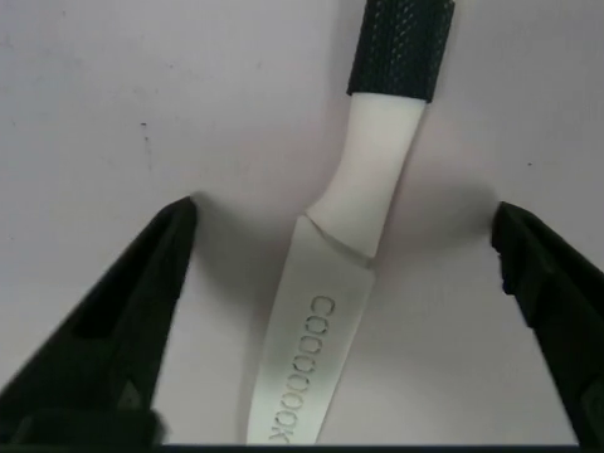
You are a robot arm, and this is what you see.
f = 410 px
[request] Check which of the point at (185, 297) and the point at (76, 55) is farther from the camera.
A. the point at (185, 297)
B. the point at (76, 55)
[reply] A
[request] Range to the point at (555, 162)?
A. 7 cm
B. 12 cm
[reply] B
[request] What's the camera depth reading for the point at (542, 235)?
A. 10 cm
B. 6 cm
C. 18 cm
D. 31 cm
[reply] A
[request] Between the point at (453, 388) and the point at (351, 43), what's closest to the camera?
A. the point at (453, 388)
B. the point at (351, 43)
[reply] B
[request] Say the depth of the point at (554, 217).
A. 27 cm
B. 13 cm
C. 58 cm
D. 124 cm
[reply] B
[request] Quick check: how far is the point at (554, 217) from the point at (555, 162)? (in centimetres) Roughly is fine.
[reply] 2 cm
